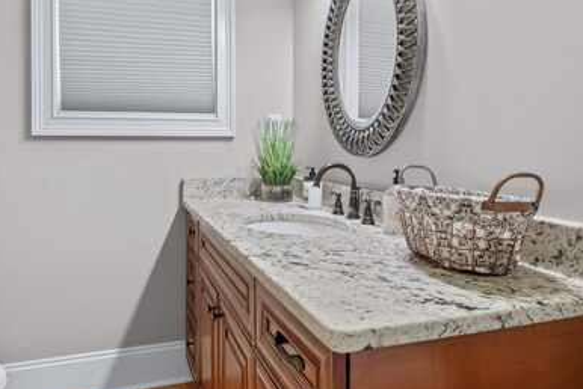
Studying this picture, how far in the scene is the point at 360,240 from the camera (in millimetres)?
1236

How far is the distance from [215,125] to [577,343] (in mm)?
1602

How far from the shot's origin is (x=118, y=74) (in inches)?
72.9

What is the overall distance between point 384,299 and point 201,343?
1.13m

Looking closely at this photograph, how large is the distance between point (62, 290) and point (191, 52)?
1.24m

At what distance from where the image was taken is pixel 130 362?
6.61 ft

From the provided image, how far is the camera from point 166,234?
2032mm

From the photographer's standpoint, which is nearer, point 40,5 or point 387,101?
point 387,101

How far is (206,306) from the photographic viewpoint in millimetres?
1582

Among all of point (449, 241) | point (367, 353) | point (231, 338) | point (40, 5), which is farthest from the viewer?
point (40, 5)

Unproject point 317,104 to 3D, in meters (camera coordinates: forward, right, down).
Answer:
(1.96, 0.12, -0.42)

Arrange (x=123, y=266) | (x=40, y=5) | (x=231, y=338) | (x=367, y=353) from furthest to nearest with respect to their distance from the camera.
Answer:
(x=123, y=266) → (x=40, y=5) → (x=231, y=338) → (x=367, y=353)

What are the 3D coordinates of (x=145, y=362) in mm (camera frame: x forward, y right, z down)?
(2043, -687, 775)

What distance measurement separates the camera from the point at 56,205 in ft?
6.01

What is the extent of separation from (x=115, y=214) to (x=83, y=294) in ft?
1.24

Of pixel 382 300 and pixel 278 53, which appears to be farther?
pixel 278 53

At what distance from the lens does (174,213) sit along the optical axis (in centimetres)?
203

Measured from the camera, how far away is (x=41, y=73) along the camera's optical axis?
171 cm

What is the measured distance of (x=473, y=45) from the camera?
1.12 metres

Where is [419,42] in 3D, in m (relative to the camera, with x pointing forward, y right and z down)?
(1.28, 0.38, -0.46)

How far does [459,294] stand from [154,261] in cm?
156

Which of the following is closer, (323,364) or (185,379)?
(323,364)

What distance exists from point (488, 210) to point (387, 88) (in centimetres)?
71
